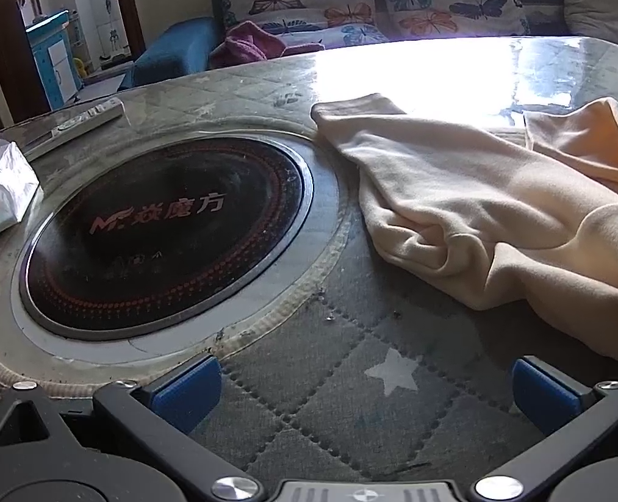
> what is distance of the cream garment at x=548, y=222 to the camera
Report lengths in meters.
About 0.201 m.
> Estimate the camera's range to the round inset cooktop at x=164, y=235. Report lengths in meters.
About 0.306 m.
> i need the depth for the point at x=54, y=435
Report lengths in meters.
About 0.069 m.
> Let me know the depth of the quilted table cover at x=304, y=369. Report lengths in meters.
About 0.201 m.
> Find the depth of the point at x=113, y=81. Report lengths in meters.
About 3.234 m.
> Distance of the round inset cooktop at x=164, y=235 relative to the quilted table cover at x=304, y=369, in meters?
About 0.158 m.
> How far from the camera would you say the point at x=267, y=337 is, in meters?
About 0.218 m.
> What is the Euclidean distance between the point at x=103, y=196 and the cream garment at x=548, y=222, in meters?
About 0.342 m.
